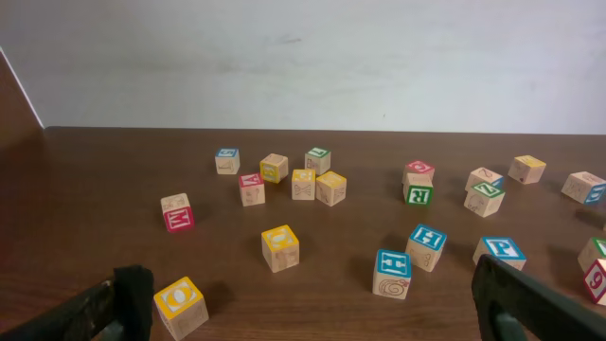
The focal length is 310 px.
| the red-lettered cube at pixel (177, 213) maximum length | 4.2 centimetres. |
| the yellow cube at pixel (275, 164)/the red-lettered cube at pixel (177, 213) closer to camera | The red-lettered cube. |
